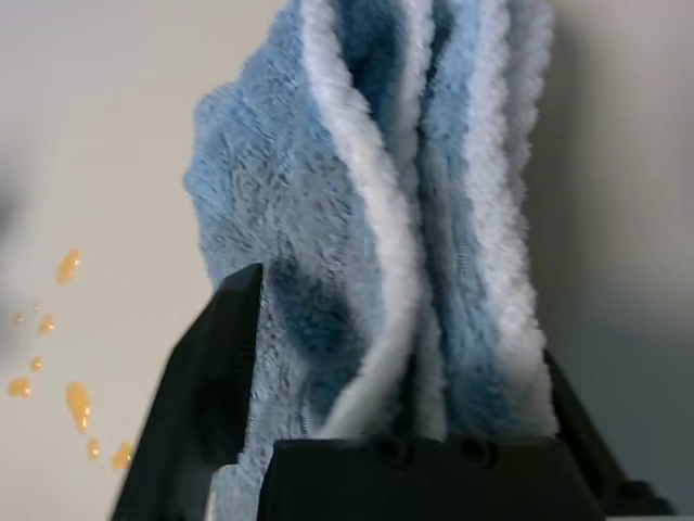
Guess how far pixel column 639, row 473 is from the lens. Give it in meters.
0.110 m.

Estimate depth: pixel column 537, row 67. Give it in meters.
0.097 m.

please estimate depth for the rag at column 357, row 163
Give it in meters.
0.098 m.

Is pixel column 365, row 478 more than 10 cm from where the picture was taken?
No.

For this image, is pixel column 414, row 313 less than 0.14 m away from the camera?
Yes.

